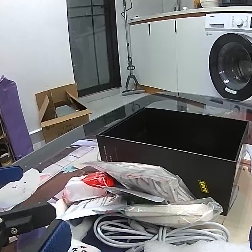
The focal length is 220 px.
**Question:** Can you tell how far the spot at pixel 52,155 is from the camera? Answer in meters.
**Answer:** About 0.413 meters

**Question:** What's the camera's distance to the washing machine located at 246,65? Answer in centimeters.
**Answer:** About 137.4 centimeters

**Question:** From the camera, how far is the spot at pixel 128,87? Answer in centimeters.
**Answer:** About 261.6 centimeters

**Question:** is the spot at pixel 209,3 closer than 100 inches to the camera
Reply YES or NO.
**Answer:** YES

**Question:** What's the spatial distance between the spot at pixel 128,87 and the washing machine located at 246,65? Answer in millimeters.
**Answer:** About 1496 millimeters

